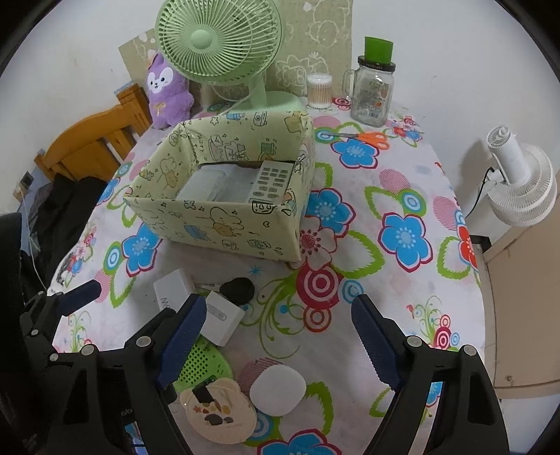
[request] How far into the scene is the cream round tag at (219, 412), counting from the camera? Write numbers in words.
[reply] Sixteen centimetres
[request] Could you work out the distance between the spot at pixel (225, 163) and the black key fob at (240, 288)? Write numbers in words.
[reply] Twenty centimetres
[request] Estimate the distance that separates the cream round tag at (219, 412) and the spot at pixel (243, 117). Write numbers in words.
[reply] Thirty-four centimetres
